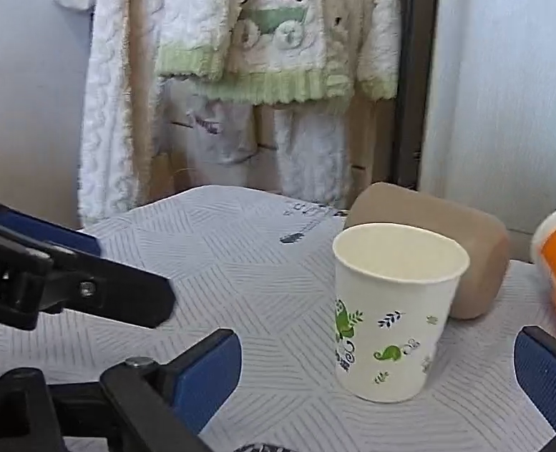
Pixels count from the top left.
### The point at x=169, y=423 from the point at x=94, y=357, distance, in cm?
24.8

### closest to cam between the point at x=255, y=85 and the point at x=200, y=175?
point at x=255, y=85

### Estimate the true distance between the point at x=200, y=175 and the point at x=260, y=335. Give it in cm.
128.3

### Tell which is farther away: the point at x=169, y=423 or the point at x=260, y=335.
point at x=260, y=335

